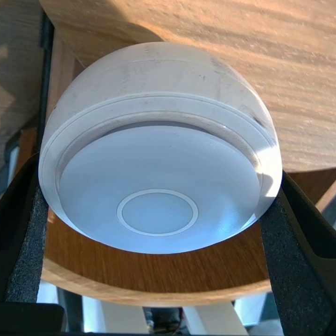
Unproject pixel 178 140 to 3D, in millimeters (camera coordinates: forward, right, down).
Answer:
(83, 2, -8)

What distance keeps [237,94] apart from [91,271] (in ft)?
0.718

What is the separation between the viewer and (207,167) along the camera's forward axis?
9.0 cm

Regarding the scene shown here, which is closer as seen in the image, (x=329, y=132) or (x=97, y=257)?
(x=329, y=132)

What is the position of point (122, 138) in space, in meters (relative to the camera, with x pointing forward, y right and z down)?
(0.082, -0.012, -0.008)

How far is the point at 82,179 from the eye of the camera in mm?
91

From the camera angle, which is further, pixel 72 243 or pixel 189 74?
pixel 72 243

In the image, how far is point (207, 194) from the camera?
97 millimetres

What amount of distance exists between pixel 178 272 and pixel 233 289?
0.181 ft

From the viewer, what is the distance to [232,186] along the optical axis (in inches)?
3.78

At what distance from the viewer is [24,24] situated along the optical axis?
630 millimetres

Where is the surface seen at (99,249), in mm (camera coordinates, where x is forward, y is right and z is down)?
(285, -65, 78)

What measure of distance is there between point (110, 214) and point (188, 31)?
0.093 meters

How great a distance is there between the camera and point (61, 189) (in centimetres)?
9.4

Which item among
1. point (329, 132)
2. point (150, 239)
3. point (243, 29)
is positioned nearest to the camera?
point (150, 239)

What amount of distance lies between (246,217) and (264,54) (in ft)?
0.315

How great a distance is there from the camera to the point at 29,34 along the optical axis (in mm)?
644

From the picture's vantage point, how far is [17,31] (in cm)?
63.4

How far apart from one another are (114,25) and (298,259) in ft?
0.367

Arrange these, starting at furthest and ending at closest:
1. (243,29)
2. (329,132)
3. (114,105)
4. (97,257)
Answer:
(97,257) → (329,132) → (243,29) → (114,105)

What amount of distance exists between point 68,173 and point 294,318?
7.7 centimetres

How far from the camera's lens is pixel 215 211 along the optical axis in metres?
0.103
